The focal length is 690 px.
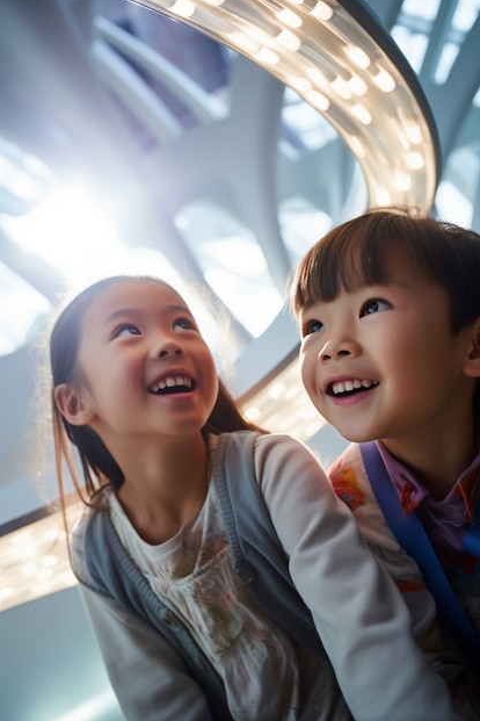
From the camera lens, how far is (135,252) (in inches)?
80.2

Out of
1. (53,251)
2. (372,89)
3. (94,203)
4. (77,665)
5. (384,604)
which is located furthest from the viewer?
(94,203)

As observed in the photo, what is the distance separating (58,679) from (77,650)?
48mm

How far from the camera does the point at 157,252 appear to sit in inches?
88.8

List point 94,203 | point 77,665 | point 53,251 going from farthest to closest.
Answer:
point 94,203, point 53,251, point 77,665

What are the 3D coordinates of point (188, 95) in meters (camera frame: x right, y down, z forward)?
(-0.29, -1.48, 3.86)

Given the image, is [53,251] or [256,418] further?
[53,251]

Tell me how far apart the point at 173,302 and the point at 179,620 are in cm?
34

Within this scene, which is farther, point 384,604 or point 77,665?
point 77,665

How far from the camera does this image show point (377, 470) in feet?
2.37

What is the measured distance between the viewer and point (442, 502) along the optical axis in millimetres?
683

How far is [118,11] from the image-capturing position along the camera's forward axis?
4080 millimetres

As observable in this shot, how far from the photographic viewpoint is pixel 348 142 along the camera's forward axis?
85cm

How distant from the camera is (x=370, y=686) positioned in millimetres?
556

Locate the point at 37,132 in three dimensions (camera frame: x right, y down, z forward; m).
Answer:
(-0.87, -0.98, 2.99)

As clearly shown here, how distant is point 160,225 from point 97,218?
64cm

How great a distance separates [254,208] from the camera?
9.38 ft

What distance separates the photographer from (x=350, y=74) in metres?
0.72

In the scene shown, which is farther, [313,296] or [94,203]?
[94,203]

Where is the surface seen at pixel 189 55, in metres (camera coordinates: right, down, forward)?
(-0.31, -1.87, 4.24)

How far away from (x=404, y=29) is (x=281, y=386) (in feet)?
2.70

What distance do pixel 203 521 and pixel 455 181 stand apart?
38.5 inches

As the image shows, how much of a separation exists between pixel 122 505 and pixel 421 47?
3.55ft
